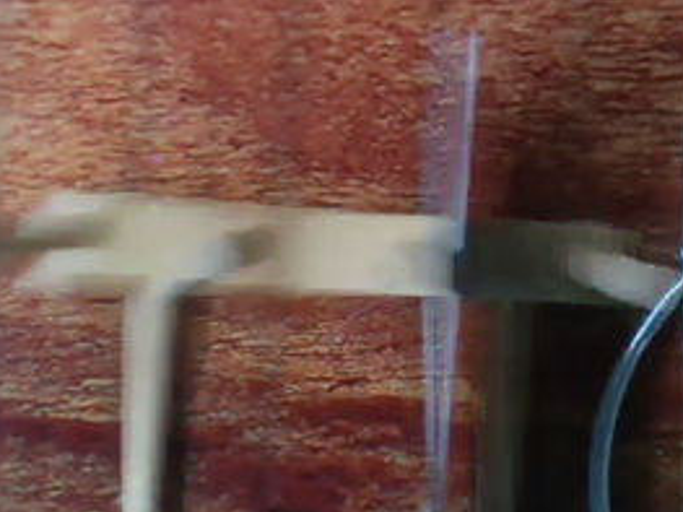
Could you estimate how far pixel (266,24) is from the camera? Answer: Looks like 32.6 centimetres.
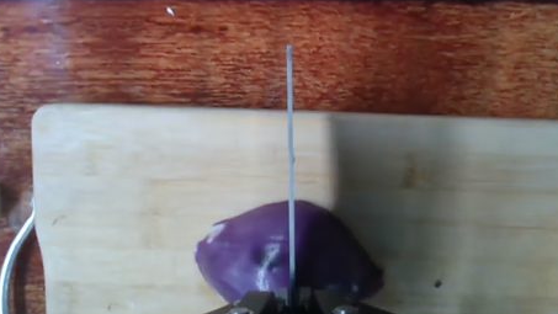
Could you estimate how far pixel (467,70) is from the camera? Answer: Looks like 30.6 centimetres.
